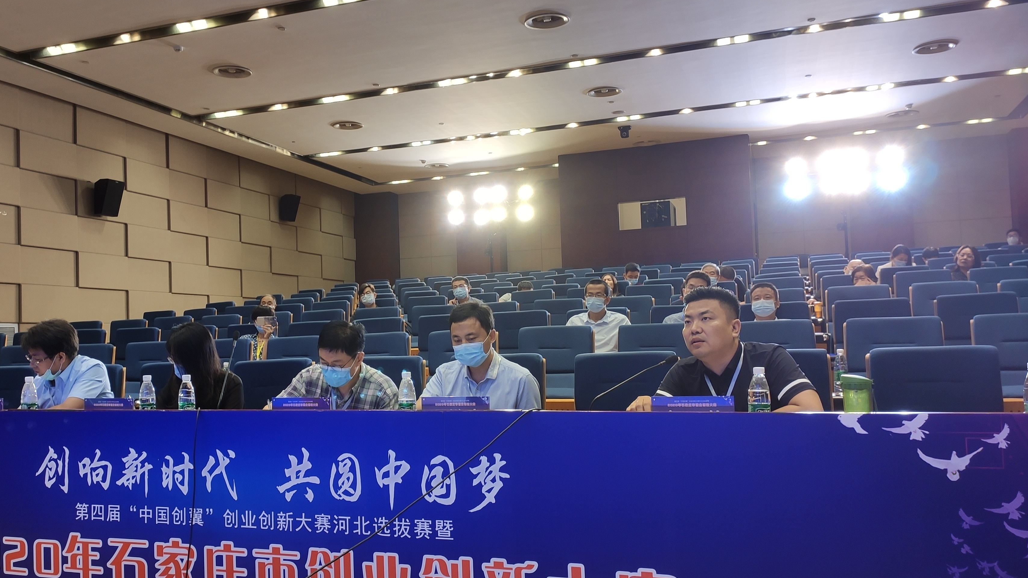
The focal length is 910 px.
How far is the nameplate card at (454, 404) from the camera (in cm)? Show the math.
Endpoints: (420, 403), (489, 403)
True size ≈ 24.1 cm
Apparent size = 489 - 420 = 69 px
Depth = focal length · true size / apparent size = 910 · 24.1 / 69 = 317.8 cm
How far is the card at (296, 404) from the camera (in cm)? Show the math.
Endpoints: (271, 403), (330, 404)
True size ≈ 21.7 cm
Apparent size = √((330 - 271)² + (404 - 403)²) = 59 px
Depth = focal length · true size / apparent size = 910 · 21.7 / 59 = 334.7 cm
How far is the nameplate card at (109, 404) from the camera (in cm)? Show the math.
Endpoints: (84, 404), (134, 404)
True size ≈ 20.4 cm
Apparent size = 134 - 84 = 50 px
Depth = focal length · true size / apparent size = 910 · 20.4 / 50 = 371.3 cm
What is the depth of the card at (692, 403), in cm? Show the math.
Endpoints: (651, 403), (734, 403)
True size ≈ 26.3 cm
Apparent size = 734 - 651 = 83 px
Depth = focal length · true size / apparent size = 910 · 26.3 / 83 = 288.3 cm
